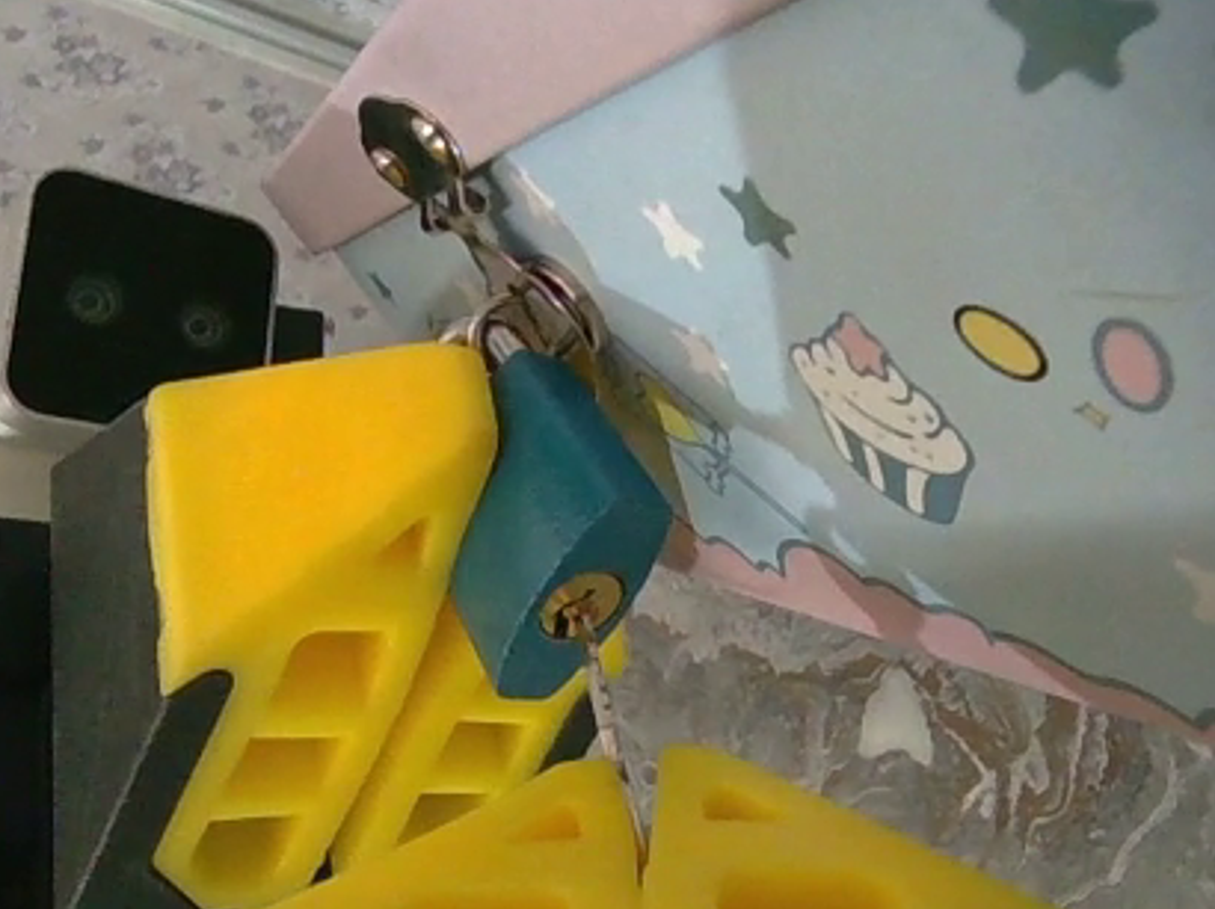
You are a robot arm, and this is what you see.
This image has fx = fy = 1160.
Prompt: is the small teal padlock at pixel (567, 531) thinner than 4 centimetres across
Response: yes

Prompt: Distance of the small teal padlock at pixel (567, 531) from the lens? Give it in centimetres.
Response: roughly 10.6 centimetres

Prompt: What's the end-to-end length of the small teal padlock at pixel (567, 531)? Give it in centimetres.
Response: roughly 3.1 centimetres

